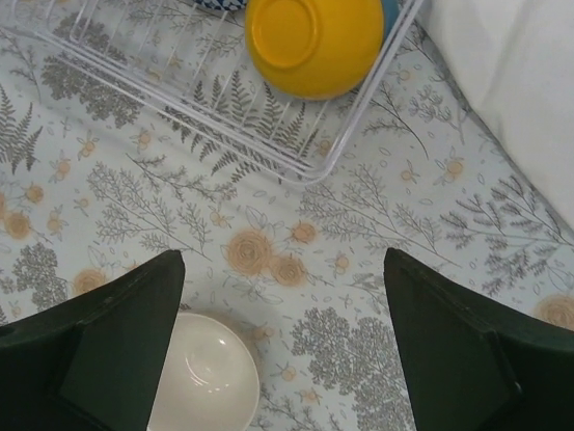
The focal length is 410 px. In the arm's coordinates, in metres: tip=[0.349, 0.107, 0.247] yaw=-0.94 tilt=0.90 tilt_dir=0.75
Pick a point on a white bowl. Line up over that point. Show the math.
White bowl: pixel (207, 399)
Spot straight below the gripper: (323, 231)
Error right in the picture ≈ -0.111 m
Error up in the picture ≈ -0.163 m
Picture right, in the arm's axes = (cos(yaw), sin(yaw)) = (cos(-0.94), sin(-0.94)) = (0.590, -0.808)
Picture up, in the arm's axes = (-sin(yaw), cos(yaw)) = (0.808, 0.590)
Move = error right * picture right + error up * picture up = -0.111 * (0.590, -0.808) + (-0.163) * (0.808, 0.590) = (-0.197, -0.006) m
Target = tip + move = (0.349, 0.107) + (-0.197, -0.006) = (0.152, 0.101) m
Distance to move = sqrt((-0.197)^2 + (-0.006)^2) = 0.197 m
Lined up to begin with (within 0.02 m)? 0.197 >= 0.02, so no
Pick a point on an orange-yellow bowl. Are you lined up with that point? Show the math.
Orange-yellow bowl: pixel (315, 14)
Spot straight below the gripper: (323, 231)
Error right in the picture ≈ 0.001 m
Error up in the picture ≈ 0.149 m
Picture right, in the arm's axes = (cos(yaw), sin(yaw)) = (cos(-0.94), sin(-0.94)) = (0.590, -0.808)
Picture up, in the arm's axes = (-sin(yaw), cos(yaw)) = (0.808, 0.590)
Move = error right * picture right + error up * picture up = 0.001 * (0.590, -0.808) + 0.149 * (0.808, 0.590) = (0.121, 0.087) m
Target = tip + move = (0.349, 0.107) + (0.121, 0.087) = (0.470, 0.194) m
Distance to move = sqrt(0.121^2 + 0.087^2) = 0.149 m
Lined up (within 0.02 m)? 0.149 >= 0.02, so no
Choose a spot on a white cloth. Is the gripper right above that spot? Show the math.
White cloth: pixel (525, 35)
Spot straight below the gripper: (323, 231)
Error right in the picture ≈ 0.167 m
Error up in the picture ≈ 0.163 m
Picture right, in the arm's axes = (cos(yaw), sin(yaw)) = (cos(-0.94), sin(-0.94)) = (0.590, -0.808)
Picture up, in the arm's axes = (-sin(yaw), cos(yaw)) = (0.808, 0.590)
Move = error right * picture right + error up * picture up = 0.167 * (0.590, -0.808) + 0.163 * (0.808, 0.590) = (0.230, -0.039) m
Target = tip + move = (0.349, 0.107) + (0.230, -0.039) = (0.579, 0.068) m
Distance to move = sqrt(0.230^2 + (-0.039)^2) = 0.233 m
Lined up (within 0.02 m)? 0.233 >= 0.02, so no
